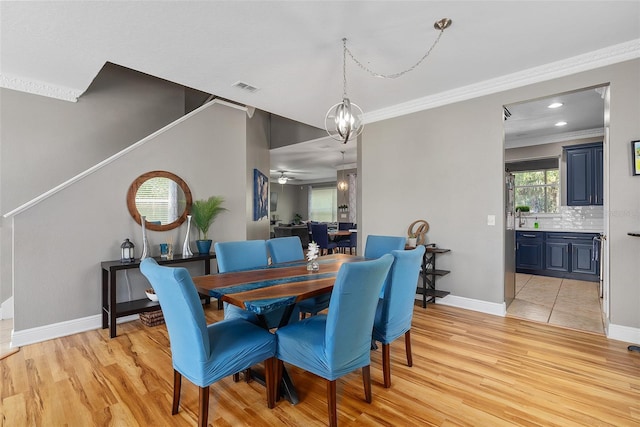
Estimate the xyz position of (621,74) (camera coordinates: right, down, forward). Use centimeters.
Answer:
(285, -131, 286)

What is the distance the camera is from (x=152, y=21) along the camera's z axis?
93.2 inches

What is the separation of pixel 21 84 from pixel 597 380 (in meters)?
6.08

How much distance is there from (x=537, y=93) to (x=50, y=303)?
5532mm

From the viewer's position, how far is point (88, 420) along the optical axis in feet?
5.90

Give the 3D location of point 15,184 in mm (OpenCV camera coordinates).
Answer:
(-3490, -332, 3465)

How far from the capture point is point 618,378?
2.23 meters

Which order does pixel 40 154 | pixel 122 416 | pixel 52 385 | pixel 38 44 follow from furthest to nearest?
1. pixel 40 154
2. pixel 38 44
3. pixel 52 385
4. pixel 122 416

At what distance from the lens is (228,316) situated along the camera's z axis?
2520mm

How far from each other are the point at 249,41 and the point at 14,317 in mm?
3314

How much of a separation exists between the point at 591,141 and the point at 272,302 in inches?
254

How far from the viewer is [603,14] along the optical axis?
235cm

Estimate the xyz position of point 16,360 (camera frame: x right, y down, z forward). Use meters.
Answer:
(-2.54, 1.23, 2.53)

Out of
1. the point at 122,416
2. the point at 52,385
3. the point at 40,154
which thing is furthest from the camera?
the point at 40,154

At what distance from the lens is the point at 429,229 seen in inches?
162

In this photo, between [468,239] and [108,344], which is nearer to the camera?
[108,344]

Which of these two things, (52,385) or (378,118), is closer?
(52,385)

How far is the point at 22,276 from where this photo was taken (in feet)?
9.41

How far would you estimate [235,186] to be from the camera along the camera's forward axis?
452cm

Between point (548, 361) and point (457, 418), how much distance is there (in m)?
1.26

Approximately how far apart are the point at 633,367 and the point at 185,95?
22.2 ft

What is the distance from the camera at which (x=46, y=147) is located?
366 cm

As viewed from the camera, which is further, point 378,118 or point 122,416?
point 378,118
